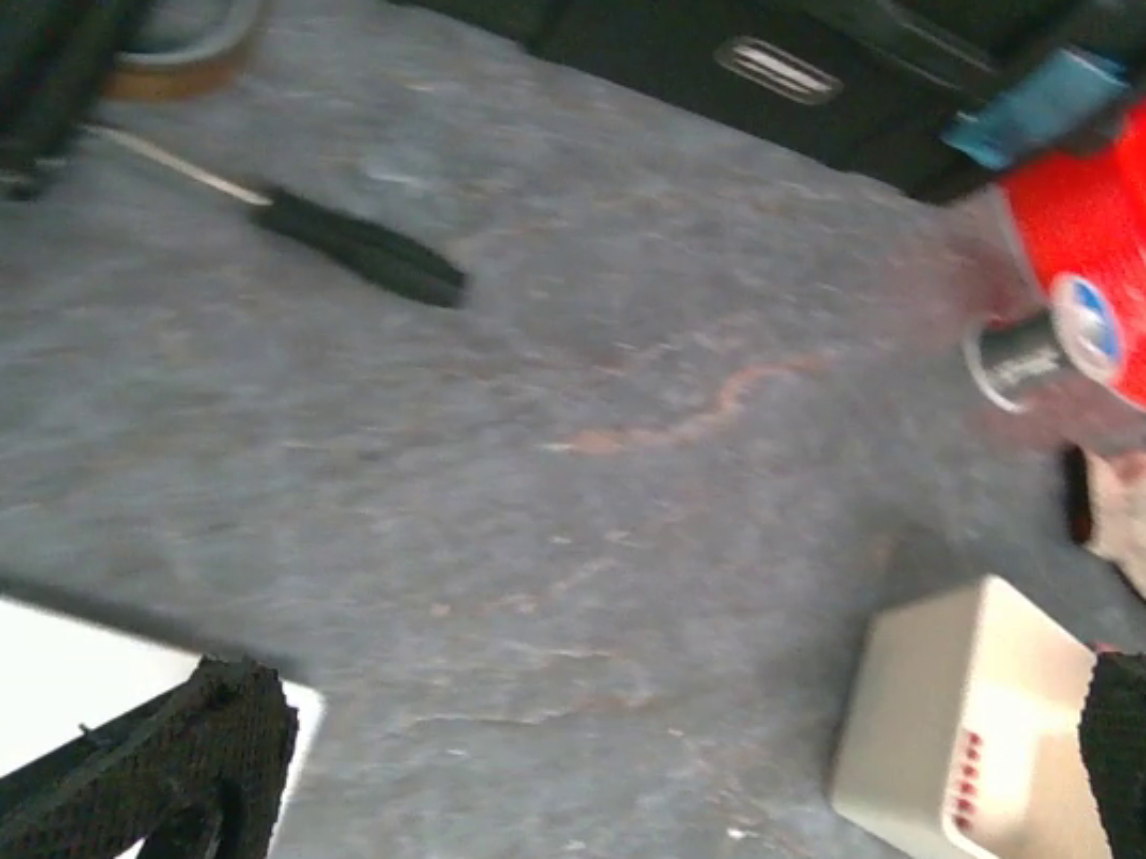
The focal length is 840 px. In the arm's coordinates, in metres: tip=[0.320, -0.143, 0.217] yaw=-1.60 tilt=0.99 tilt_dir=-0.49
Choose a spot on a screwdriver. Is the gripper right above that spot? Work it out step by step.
Screwdriver: pixel (370, 251)
Going straight down, the gripper lands at: (327, 774)
Gap right in the image ≈ -0.016 m (measured parallel to the ground, though from here the point appears right of the landing spot)
Gap up in the image ≈ 0.179 m
Image right, in the arm's axes = (cos(yaw), sin(yaw)) = (cos(-1.60), sin(-1.60)) = (-0.029, -1.000)
Image up, in the arm's axes = (-sin(yaw), cos(yaw)) = (1.000, -0.029)
Move = gap right × image right + gap up × image up = -0.016 × (-0.029, -1.000) + 0.179 × (1.000, -0.029) = (0.179, 0.011) m
Target = tip + move = (0.320, -0.143) + (0.179, 0.011) = (0.499, -0.132) m
Distance to move = √(0.179² + 0.011²) = 0.179 m
Lined up (within 0.02 m)? 0.179 ≥ 0.02, so no
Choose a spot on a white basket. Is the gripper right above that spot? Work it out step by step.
White basket: pixel (1008, 778)
Going straight down, the gripper lands at: (327, 774)
Gap right in the image ≈ 0.327 m
Gap up in the image ≈ 0.004 m
Image right, in the arm's axes = (cos(yaw), sin(yaw)) = (cos(-1.60), sin(-1.60)) = (-0.029, -1.000)
Image up, in the arm's axes = (-sin(yaw), cos(yaw)) = (1.000, -0.029)
Move = gap right × image right + gap up × image up = 0.327 × (-0.029, -1.000) + 0.004 × (1.000, -0.029) = (-0.005, -0.327) m
Target = tip + move = (0.320, -0.143) + (-0.005, -0.327) = (0.315, -0.470) m
Distance to move = √((-0.005)² + (-0.327)²) = 0.327 m
Lined up (within 0.02 m)? 0.327 ≥ 0.02, so no
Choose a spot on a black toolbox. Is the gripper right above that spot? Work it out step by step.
Black toolbox: pixel (918, 58)
Going straight down, the gripper lands at: (327, 774)
Gap right in the image ≈ 0.188 m
Gap up in the image ≈ 0.311 m
Image right, in the arm's axes = (cos(yaw), sin(yaw)) = (cos(-1.60), sin(-1.60)) = (-0.029, -1.000)
Image up, in the arm's axes = (-sin(yaw), cos(yaw)) = (1.000, -0.029)
Move = gap right × image right + gap up × image up = 0.188 × (-0.029, -1.000) + 0.311 × (1.000, -0.029) = (0.306, -0.197) m
Target = tip + move = (0.320, -0.143) + (0.306, -0.197) = (0.626, -0.340) m
Distance to move = √(0.306² + (-0.197)²) = 0.364 m
Lined up (within 0.02 m)? 0.364 ≥ 0.02, so no
